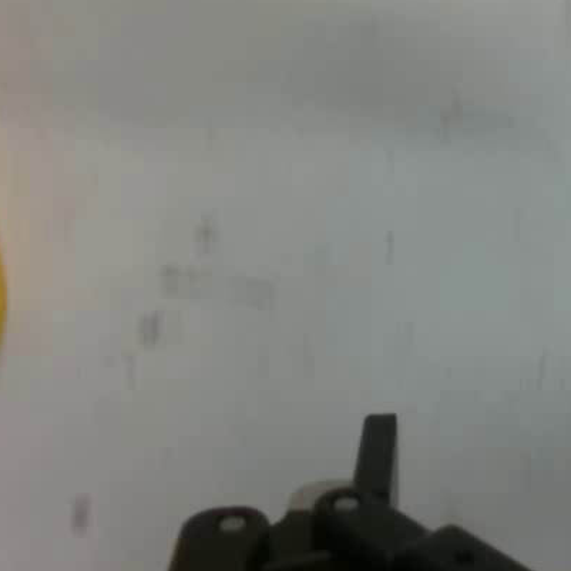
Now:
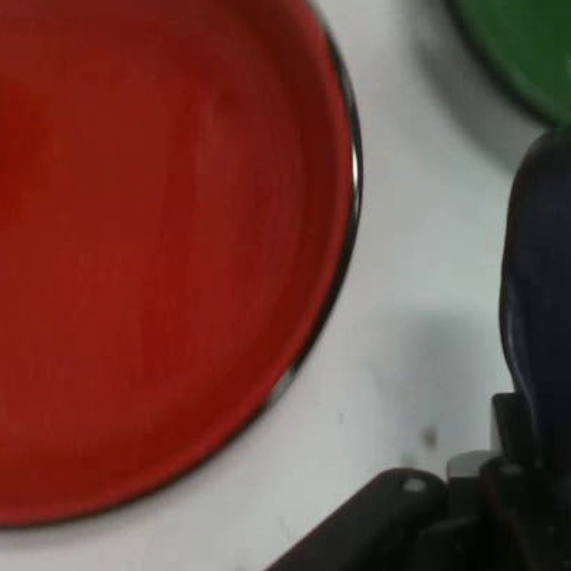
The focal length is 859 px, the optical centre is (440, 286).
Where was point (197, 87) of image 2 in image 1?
out of view
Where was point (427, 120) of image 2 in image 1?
out of view
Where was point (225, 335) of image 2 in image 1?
out of view
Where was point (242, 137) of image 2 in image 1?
out of view
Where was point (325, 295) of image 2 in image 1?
out of view
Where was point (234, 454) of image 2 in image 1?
out of view
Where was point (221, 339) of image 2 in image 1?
out of view
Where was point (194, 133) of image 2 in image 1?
out of view
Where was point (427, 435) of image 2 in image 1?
out of view
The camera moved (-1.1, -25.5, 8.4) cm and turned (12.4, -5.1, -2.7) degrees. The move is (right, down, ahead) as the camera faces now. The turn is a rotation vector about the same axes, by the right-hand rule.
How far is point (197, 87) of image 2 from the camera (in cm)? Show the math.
Same point in image 1: out of view, so can't triangulate
Depth ≈ 32.7 cm
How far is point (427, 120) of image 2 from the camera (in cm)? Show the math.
Same point in image 1: out of view, so can't triangulate
Depth ≈ 33.2 cm
